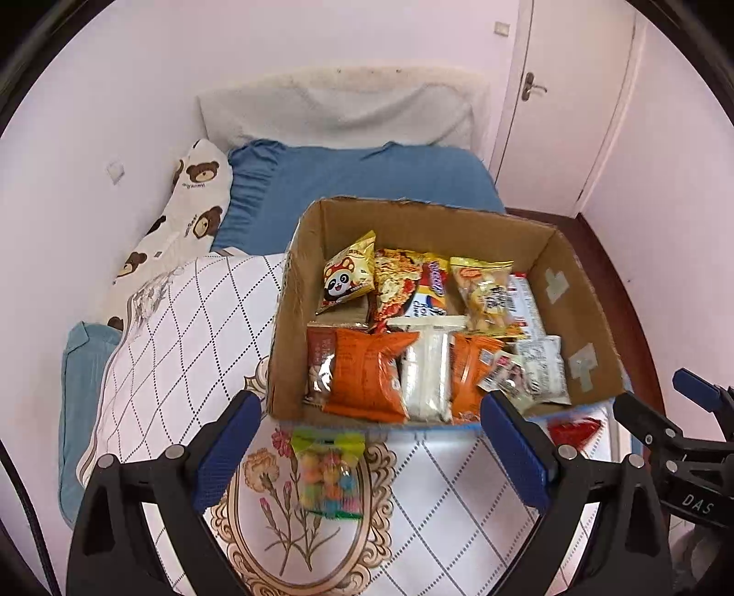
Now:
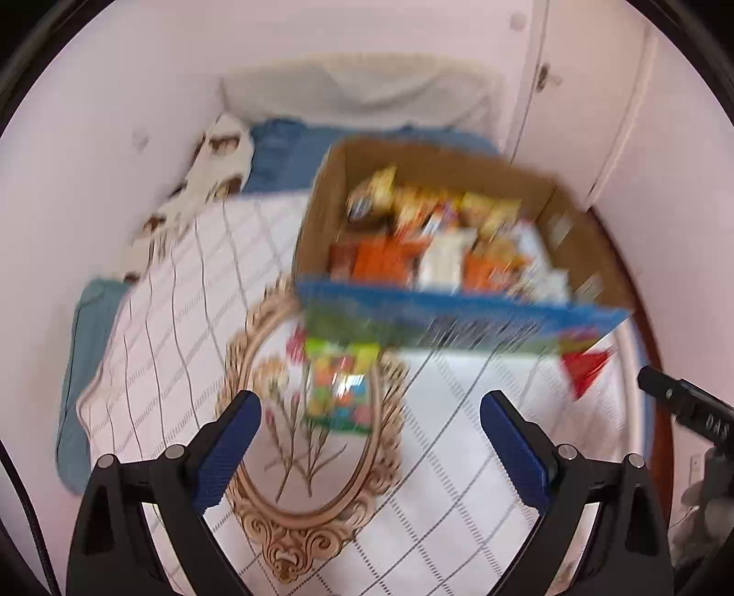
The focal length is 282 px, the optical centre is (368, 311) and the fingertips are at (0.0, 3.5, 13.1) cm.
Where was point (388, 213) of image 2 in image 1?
[370, 290]
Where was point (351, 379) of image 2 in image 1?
[340, 473]
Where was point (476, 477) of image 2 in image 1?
[463, 549]
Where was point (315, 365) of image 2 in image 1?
[303, 462]
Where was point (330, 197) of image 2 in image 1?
[305, 272]
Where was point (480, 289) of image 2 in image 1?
[468, 380]
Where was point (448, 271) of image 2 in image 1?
[436, 375]
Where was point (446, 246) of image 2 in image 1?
[432, 337]
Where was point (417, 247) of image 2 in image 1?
[401, 340]
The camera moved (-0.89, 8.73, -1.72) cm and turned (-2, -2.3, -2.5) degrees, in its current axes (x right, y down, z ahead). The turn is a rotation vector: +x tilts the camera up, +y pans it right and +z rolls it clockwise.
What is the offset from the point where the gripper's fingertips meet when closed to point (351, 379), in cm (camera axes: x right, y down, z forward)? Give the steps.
Same point in image 1: (340, 473)
Lens distortion: too large to triangulate
Estimated depth ≈ 27.9 cm
Right of the camera ≈ -1.8 cm
Down from the camera ≈ 6.9 cm
From the fingertips = (right, down, depth) − fingertips = (-1.8, 6.9, 27.9) − (0.0, 3.5, 13.1) = (-1.8, 3.4, 14.8) cm
Between the fingers? no
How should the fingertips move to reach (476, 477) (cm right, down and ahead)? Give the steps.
Same point in image 1: (463, 549)
Lens distortion: too large to triangulate
Estimated depth ≈ 22.8 cm
Right of the camera ≈ 10.6 cm
Down from the camera ≈ 16.3 cm
From the fingertips = (right, down, depth) − fingertips = (10.6, 16.3, 22.8) − (0.0, 3.5, 13.1) = (10.6, 12.8, 9.7) cm
Between the fingers? no
